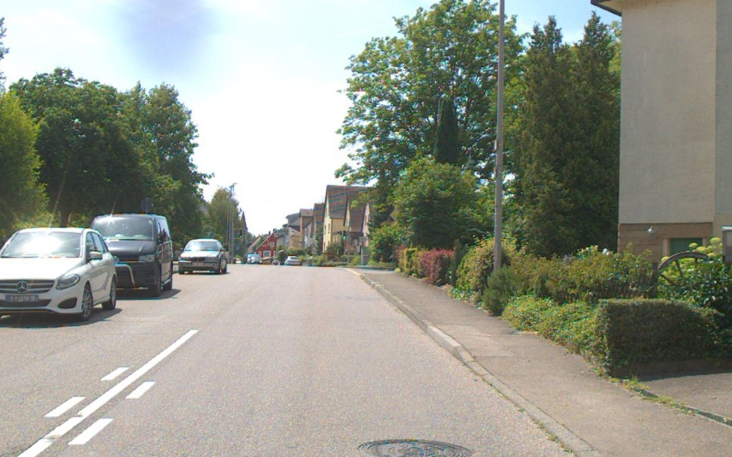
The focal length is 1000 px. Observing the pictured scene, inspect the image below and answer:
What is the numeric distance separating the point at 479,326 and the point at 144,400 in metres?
8.50

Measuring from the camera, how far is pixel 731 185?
22.9 metres

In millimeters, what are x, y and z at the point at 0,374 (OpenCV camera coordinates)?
(-3836, 1464, 10479)

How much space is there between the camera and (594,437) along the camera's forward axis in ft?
23.9

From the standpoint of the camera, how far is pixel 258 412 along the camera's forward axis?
8374 mm

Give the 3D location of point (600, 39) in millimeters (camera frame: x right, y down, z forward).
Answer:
(10775, -8259, 46088)

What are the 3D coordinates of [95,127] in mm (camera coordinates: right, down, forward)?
(-13869, -4926, 51069)

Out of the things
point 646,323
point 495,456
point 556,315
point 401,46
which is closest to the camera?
point 495,456

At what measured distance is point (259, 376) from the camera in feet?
34.8

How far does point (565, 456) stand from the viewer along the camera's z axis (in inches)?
274

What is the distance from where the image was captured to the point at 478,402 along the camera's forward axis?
9.25 metres

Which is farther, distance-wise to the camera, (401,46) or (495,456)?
(401,46)

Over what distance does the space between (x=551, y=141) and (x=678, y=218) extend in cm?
1830

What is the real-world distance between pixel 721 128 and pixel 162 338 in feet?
54.7

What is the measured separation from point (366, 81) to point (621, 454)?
195 feet

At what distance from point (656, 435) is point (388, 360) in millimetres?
5106

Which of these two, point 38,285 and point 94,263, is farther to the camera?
point 94,263

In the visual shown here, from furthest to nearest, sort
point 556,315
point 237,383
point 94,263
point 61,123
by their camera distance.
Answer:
point 61,123
point 94,263
point 556,315
point 237,383

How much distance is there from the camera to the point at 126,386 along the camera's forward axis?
9.71m

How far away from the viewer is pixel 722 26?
25560 millimetres

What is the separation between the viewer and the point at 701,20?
26.3 meters

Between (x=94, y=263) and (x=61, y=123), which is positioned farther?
(x=61, y=123)

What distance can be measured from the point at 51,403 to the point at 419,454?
12.1 feet
